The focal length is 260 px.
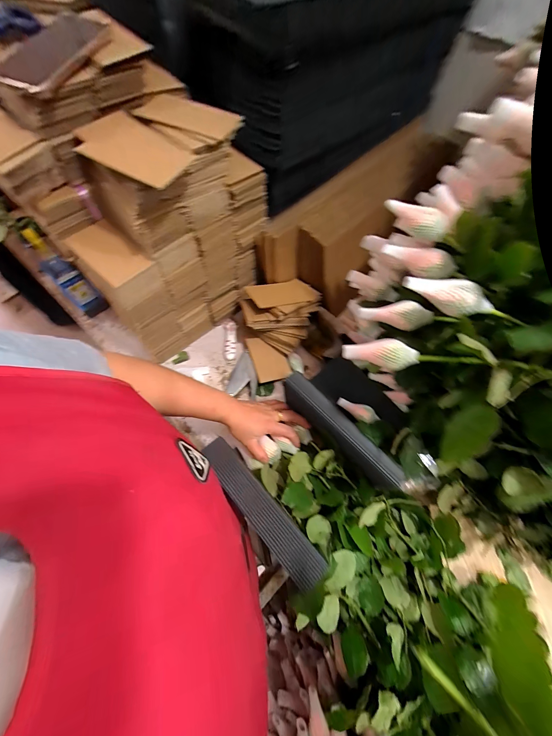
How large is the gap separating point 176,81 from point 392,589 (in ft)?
2.866

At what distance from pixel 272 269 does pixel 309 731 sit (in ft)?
2.728

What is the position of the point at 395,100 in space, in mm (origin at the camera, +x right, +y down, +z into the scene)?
(272, -612, 608)

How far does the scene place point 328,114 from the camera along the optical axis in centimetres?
51.6

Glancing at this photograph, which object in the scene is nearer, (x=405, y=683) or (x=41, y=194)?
(x=405, y=683)

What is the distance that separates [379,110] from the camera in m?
0.608

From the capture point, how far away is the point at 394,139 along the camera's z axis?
2.301ft

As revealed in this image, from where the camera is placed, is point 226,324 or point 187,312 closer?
point 187,312

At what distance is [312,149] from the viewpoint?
53.4cm

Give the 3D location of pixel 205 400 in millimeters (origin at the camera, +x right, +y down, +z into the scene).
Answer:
(-114, 52, 425)

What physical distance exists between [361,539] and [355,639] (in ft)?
0.431

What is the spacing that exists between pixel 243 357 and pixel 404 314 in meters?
0.392

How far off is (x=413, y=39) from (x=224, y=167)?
0.504 meters

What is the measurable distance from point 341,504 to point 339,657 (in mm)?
297

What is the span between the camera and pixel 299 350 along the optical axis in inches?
25.16

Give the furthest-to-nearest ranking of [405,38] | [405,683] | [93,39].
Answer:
[405,38] > [93,39] > [405,683]

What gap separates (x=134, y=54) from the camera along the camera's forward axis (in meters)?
0.376

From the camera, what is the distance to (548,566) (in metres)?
0.479

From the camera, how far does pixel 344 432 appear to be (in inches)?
15.33

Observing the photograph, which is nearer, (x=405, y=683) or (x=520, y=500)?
(x=405, y=683)

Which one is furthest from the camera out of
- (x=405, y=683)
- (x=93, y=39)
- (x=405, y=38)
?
(x=405, y=38)

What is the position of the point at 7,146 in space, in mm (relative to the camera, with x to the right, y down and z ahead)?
(-360, -296, 354)

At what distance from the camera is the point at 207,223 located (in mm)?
469
